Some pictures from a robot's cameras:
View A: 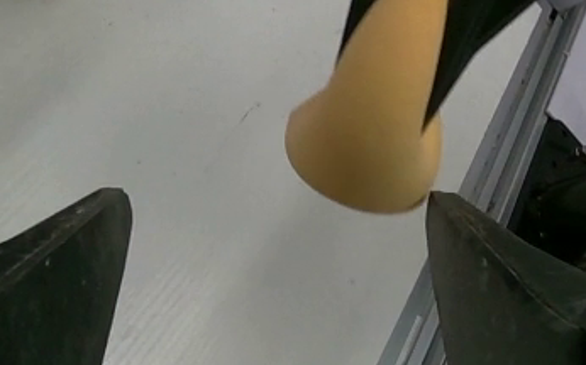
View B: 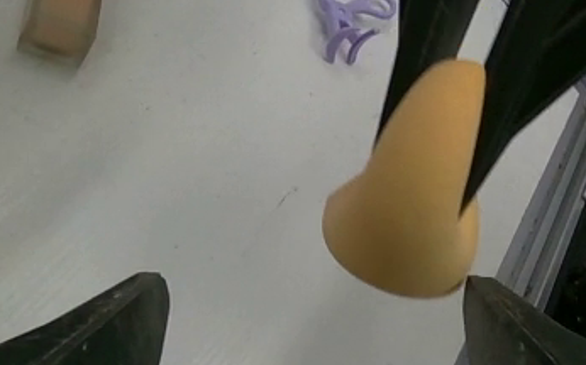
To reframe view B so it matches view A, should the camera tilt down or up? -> down
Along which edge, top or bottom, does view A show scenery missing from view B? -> bottom
